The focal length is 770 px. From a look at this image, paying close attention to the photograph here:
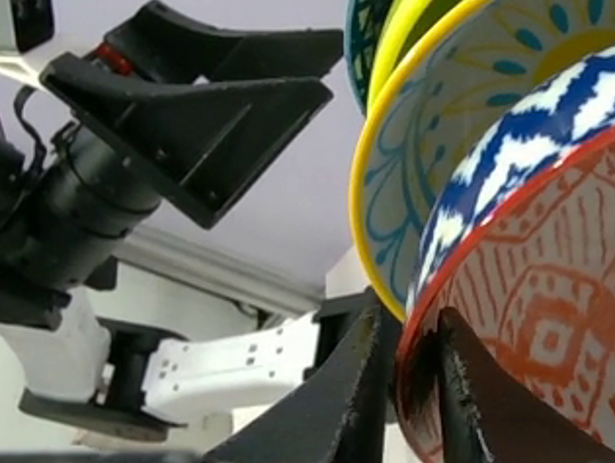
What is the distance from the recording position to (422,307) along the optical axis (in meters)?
0.120

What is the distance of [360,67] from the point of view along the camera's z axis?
0.207 metres

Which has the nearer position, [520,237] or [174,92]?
[520,237]

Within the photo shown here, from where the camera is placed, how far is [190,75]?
17.87 inches

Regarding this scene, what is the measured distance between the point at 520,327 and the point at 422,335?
5.8cm

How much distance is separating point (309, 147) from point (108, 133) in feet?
1.567

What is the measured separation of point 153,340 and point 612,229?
0.557 meters

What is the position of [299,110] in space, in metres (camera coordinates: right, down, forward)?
(-0.003, -0.055, 0.351)

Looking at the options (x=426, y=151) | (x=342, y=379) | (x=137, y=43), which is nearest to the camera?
(x=342, y=379)

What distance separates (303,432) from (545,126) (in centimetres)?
6.0

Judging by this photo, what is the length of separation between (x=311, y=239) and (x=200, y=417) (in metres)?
0.305

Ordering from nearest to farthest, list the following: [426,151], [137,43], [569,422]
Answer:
[569,422] → [426,151] → [137,43]

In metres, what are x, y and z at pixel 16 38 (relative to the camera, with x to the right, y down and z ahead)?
(-0.134, -0.090, 0.376)

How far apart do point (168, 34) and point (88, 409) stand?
0.355 meters

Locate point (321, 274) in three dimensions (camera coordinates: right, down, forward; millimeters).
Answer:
(19, 52, 957)

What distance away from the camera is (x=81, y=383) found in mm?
655

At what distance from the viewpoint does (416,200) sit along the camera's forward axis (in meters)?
0.173

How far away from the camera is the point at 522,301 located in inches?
7.02

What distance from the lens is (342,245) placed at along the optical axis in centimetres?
92.3

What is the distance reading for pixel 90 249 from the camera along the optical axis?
17.49 inches

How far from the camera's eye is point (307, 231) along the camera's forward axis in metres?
0.907

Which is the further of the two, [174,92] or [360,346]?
[174,92]

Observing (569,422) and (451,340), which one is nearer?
(569,422)
